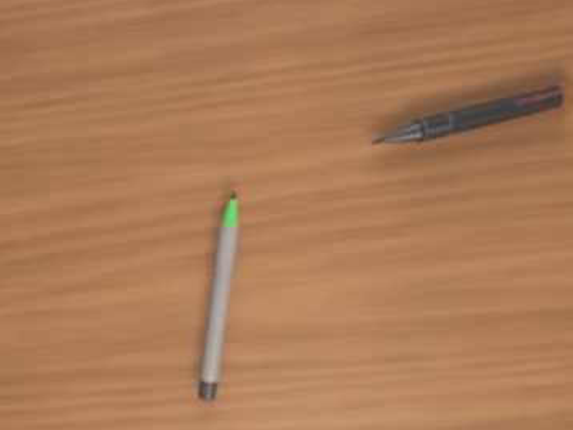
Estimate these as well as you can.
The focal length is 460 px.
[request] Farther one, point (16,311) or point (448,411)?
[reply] point (448,411)
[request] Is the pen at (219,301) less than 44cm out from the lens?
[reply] Yes
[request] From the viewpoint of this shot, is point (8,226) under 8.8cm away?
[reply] No
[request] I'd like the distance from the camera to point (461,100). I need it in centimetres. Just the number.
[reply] 23.3
